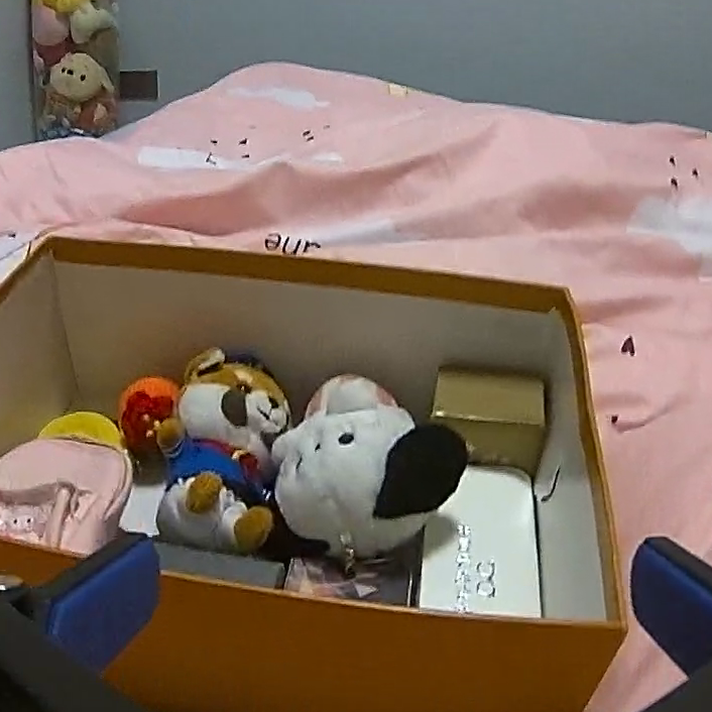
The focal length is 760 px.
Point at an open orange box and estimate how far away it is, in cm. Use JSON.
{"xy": [311, 651], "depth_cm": 22.6}
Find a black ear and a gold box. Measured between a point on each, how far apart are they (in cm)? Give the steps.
Black ear: at (421, 473), depth ~ 32.6 cm
Gold box: at (492, 414), depth ~ 37.7 cm
Gap in the image plane ~ 4.3 cm
Depth gap = 37.7 - 32.6 = 5.1 cm
Straight-line distance = sqrt(gap in the image plane**2 + depth gap**2) = sqrt(4.3**2 + 5.1**2) = 6.7 cm
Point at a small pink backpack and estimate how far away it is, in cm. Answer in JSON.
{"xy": [48, 500], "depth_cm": 29.9}
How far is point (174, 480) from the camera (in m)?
0.342
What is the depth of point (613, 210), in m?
0.669
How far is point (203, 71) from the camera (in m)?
1.959
